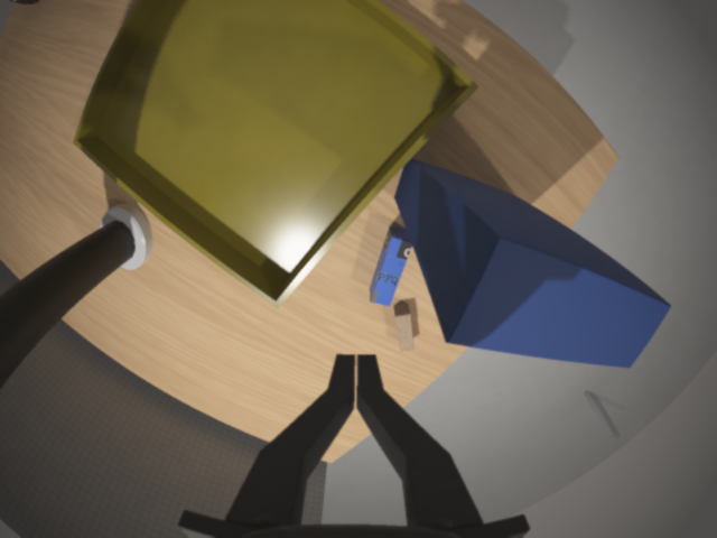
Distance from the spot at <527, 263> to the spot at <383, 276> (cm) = 23
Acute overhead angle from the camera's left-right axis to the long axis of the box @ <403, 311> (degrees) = 79
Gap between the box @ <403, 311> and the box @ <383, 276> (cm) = 2
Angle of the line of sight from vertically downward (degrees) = 27
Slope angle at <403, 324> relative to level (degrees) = 0
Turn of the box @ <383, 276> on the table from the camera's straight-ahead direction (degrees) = 13
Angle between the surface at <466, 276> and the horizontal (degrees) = 90
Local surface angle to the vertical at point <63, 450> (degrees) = 0
